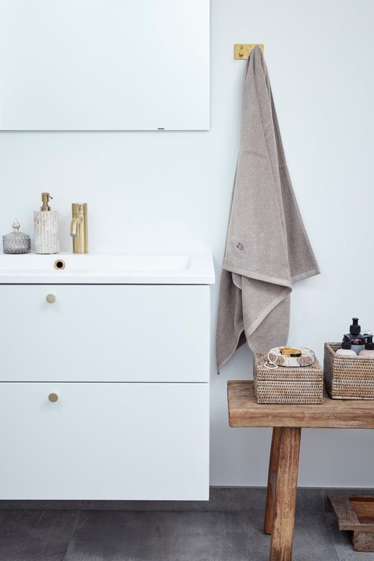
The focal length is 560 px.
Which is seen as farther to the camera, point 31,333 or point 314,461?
point 314,461

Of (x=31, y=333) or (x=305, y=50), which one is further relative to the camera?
(x=305, y=50)

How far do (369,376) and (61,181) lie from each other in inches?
46.3

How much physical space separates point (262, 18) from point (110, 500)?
5.77 ft

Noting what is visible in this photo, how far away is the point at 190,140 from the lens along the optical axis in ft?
6.20

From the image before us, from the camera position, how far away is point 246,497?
2.05m

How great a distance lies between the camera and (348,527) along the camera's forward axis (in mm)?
1801

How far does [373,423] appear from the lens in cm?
156

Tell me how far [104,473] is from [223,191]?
98 cm

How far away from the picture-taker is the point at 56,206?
1932mm

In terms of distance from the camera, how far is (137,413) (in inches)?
61.8

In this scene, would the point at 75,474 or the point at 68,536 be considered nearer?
the point at 75,474

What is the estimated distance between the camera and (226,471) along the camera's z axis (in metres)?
2.07

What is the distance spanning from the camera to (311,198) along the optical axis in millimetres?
1921

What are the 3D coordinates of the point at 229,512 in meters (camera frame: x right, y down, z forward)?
(0.16, 0.84, 2.05)

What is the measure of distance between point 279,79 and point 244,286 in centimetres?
70

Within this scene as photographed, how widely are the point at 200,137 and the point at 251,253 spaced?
0.44 m

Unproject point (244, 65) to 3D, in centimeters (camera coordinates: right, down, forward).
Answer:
(19, -71, 184)

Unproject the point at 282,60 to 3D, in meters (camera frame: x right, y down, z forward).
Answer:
(0.31, -0.73, 1.84)

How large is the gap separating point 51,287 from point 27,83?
0.76 metres

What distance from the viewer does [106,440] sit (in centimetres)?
158
